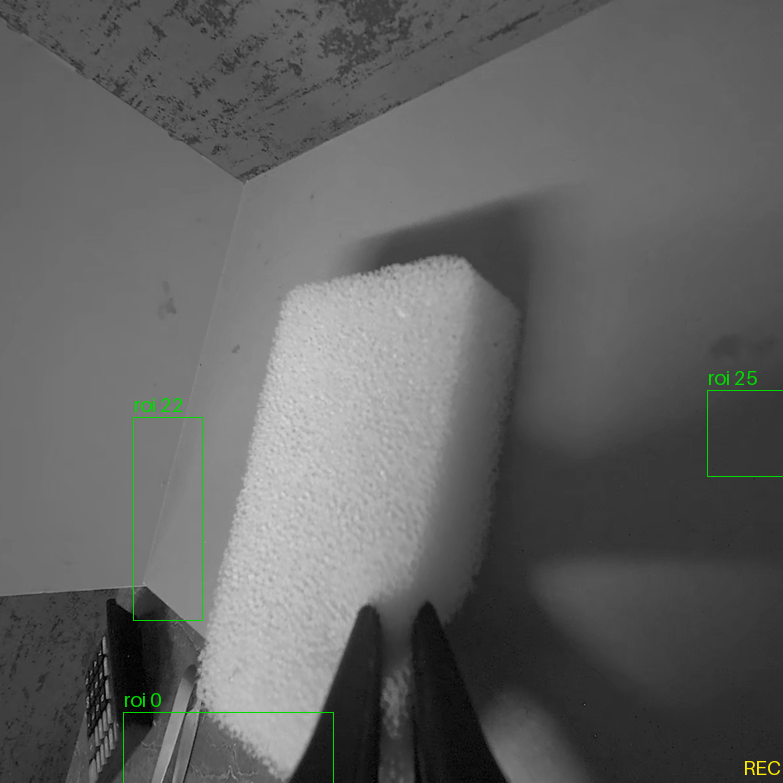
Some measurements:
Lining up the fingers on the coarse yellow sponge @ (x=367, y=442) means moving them 4 mm left and 30 mm up.
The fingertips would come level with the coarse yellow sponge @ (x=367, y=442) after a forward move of 23 mm.
